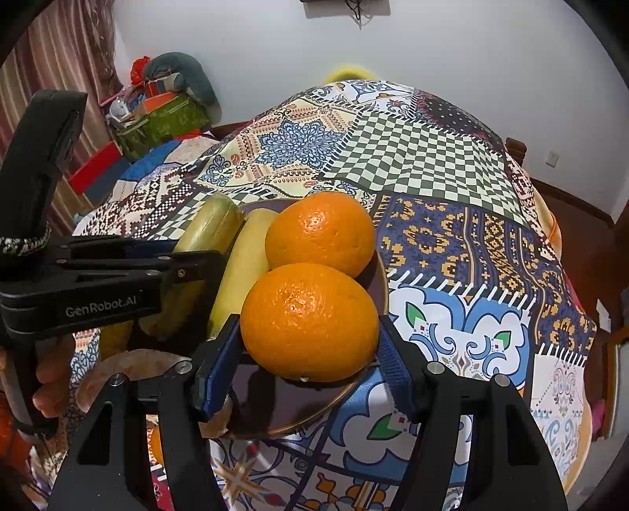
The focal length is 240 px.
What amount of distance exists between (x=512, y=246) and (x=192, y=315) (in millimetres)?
291

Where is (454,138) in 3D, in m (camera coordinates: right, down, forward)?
(0.237, -0.197, 0.304)

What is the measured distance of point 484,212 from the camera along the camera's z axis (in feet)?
0.670

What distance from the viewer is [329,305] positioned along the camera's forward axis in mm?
90

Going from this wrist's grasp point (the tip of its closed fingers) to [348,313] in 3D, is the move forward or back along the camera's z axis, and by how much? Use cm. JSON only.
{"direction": "back", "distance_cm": 3.9}

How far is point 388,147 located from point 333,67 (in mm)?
1054

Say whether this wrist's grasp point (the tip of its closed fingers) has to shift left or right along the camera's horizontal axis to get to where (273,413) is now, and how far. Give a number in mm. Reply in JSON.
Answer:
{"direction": "left", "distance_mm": 19}

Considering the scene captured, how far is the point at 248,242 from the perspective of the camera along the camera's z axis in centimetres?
16.6

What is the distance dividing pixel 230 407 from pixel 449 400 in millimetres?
107

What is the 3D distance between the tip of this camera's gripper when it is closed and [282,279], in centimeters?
4.4

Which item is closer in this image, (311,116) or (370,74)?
(311,116)

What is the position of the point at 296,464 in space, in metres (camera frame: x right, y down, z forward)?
(-0.006, 0.108, 0.095)

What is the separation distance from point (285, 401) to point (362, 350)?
55mm

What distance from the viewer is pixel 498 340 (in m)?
0.123

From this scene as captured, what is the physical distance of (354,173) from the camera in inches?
10.84

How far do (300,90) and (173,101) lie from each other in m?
0.791

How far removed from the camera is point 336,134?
332 millimetres

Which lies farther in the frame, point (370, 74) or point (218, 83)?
point (218, 83)

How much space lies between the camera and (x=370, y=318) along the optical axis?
0.313ft

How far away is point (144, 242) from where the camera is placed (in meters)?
0.147

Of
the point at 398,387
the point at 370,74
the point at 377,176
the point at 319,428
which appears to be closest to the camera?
the point at 398,387

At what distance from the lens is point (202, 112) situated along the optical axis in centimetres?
131.1

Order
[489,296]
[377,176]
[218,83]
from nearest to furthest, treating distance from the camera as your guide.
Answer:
1. [489,296]
2. [377,176]
3. [218,83]

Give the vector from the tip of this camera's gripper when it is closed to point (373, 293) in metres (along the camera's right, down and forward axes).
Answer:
(0.038, -0.017, 0.012)

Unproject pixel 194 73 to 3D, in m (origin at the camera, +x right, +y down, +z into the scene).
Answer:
(-0.689, -1.142, 1.029)

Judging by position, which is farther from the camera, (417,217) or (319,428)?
(417,217)

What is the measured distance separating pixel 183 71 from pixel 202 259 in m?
1.593
